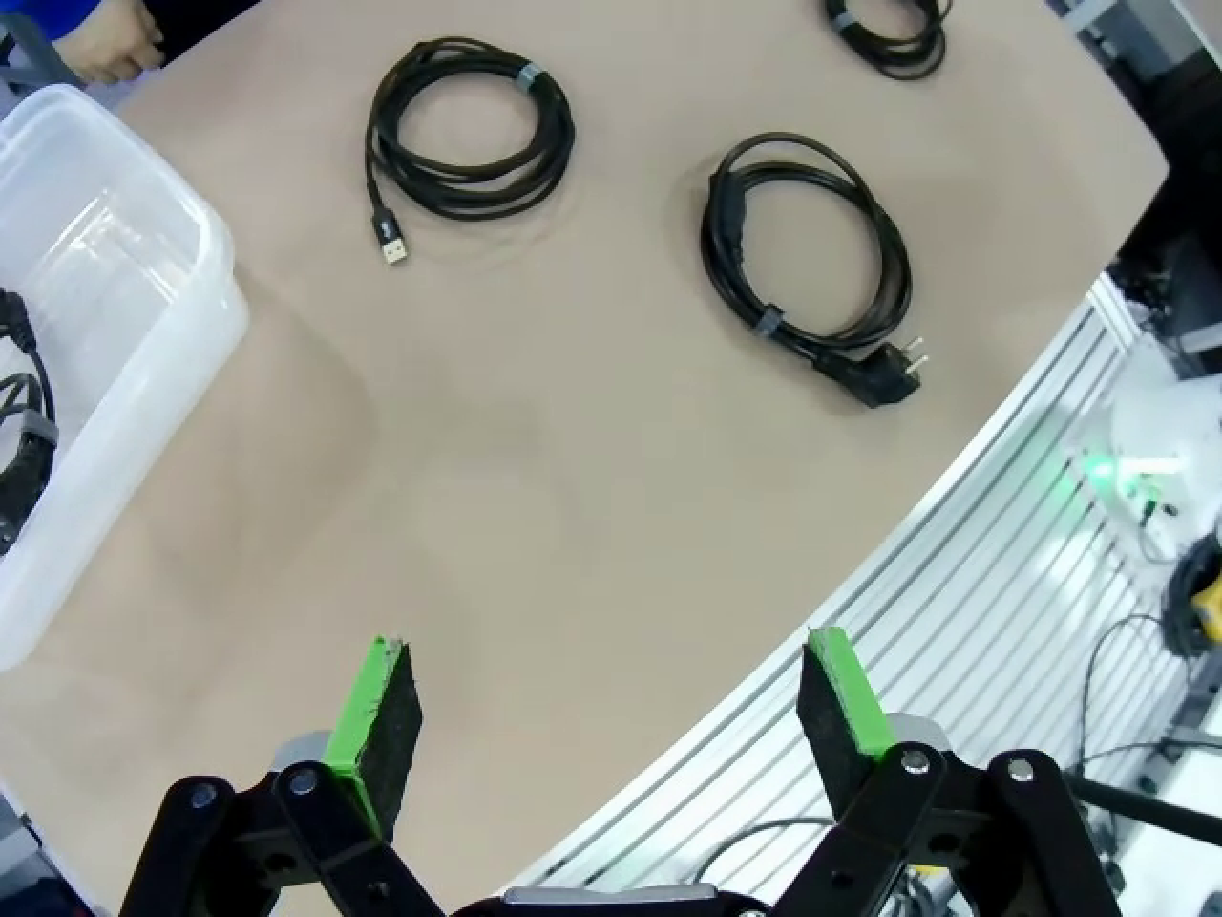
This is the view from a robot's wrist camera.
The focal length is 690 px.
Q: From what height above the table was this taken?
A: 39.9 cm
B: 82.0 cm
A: A: 39.9 cm
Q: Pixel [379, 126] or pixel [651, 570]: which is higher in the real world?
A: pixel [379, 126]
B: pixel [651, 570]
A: A: pixel [379, 126]
